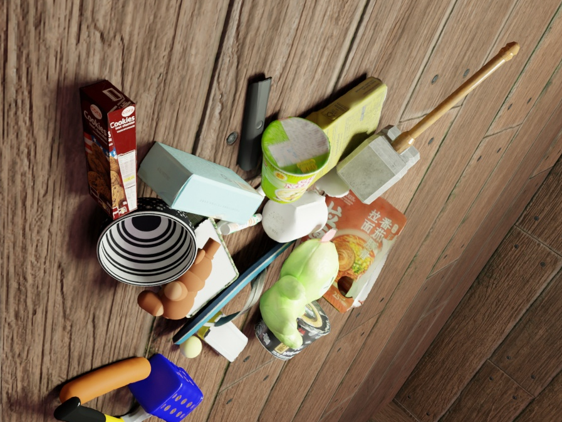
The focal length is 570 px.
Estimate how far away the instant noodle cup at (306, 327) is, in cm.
121.2
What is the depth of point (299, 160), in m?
0.791
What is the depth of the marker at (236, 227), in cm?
88.9
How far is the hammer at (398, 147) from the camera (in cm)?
93.2
